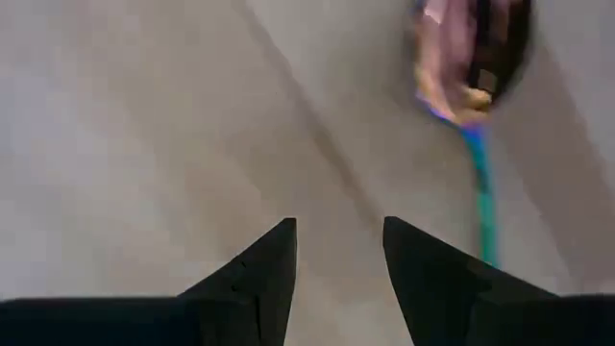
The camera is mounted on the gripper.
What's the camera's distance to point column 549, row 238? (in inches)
5.5 in.
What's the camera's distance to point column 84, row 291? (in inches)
6.8 in.
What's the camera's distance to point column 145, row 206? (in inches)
6.1 in.
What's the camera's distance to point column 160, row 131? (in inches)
5.6 in.
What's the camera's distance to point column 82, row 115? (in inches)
5.6 in.
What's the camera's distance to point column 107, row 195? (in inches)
6.1 in.
